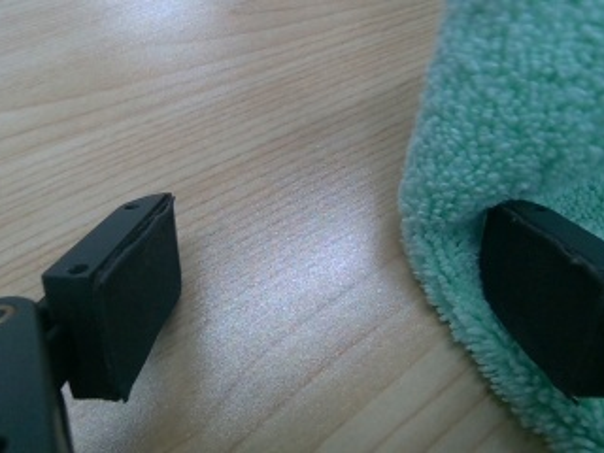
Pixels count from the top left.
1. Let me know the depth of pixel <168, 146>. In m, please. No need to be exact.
0.12 metres
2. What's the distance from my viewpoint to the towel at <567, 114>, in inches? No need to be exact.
3 inches
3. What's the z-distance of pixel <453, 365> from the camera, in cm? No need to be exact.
10 centimetres
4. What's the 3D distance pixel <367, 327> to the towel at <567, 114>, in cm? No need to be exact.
6 centimetres
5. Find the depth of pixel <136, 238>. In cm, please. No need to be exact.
7 centimetres
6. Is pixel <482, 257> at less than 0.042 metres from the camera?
No
